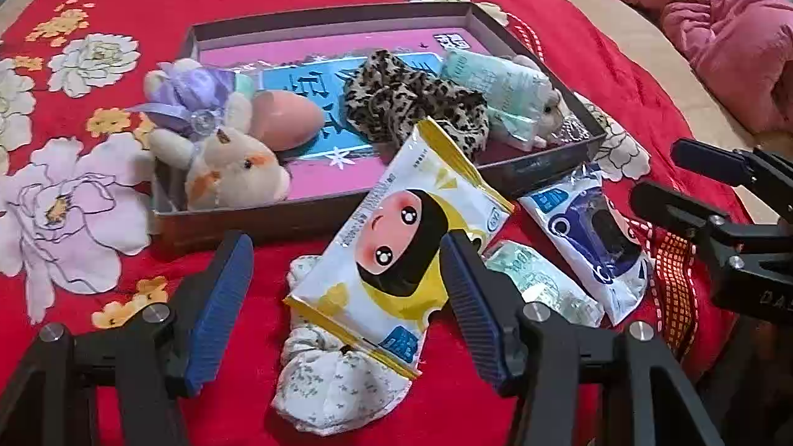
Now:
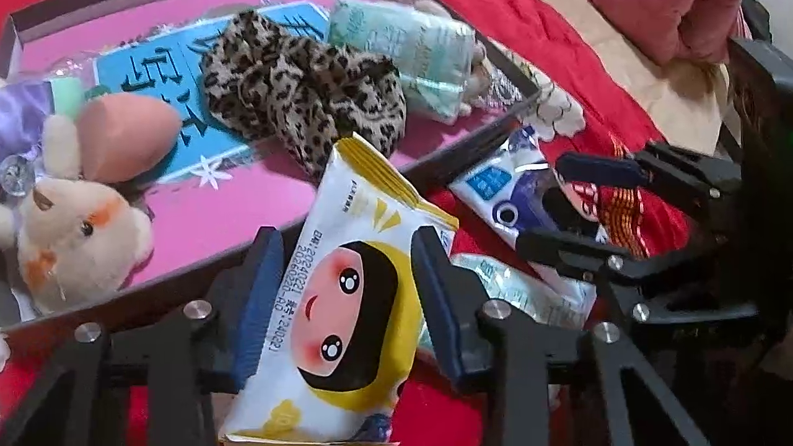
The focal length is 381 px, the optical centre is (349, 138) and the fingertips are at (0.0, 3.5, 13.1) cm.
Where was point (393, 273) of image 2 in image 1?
[444, 222]
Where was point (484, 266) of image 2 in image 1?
[528, 252]
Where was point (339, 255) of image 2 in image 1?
[405, 195]
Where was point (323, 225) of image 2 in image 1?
[397, 172]
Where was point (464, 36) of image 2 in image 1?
[540, 81]
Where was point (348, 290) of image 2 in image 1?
[407, 221]
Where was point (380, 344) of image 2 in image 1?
[423, 270]
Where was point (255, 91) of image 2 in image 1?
[381, 107]
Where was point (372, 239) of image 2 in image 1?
[432, 192]
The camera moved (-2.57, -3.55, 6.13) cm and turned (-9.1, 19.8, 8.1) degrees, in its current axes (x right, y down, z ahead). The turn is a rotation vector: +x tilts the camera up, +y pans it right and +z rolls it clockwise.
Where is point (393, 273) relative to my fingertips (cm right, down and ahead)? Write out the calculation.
In image 1: (444, 222)
Lens distortion: small
With the camera's turn undone = (444, 222) rotated by (9.1, -19.8, -8.1) degrees = (316, 154)
Shift in y = 154 - 273 = -119 px
Pixels from centre = 154 - 138 = 16 px
Depth = (focal length * move down - pixels from centre * move ahead) / shift = (381 * (-3.55) - 16 * 6.13) / (-119) = (-1352.55 - 98.08) / (-119) = -1450.63 / (-119) = 12.2 cm
Right of the camera ≈ 1.5 cm
Down from the camera ≈ 4.5 cm
Offset = (right, down, depth) - fingertips = (1.5, 4.5, 12.2) - (0.0, 3.5, 13.1) = (1.5, 1.0, -0.9) cm
Between the fingers? yes
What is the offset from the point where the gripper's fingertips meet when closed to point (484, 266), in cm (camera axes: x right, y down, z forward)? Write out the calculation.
In image 1: (528, 252)
Lens distortion: noticeable, but triangulation still works here
With the camera's turn undone = (528, 252) rotated by (9.1, -19.8, -8.1) degrees = (390, 166)
Shift in y = 166 - 266 = -100 px
Pixels from centre = 166 - 138 = 28 px
Depth = (focal length * move down - pixels from centre * move ahead) / shift = (381 * (-3.55) - 28 * 6.13) / (-100) = (-1352.55 - 171.64) / (-100) = -1524.19 / (-100) = 15.2 cm
Right of the camera ≈ 5.9 cm
Down from the camera ≈ 5.5 cm
Offset = (right, down, depth) - fingertips = (5.9, 5.5, 15.2) - (0.0, 3.5, 13.1) = (5.9, 2.0, 2.1) cm
Between the fingers? no
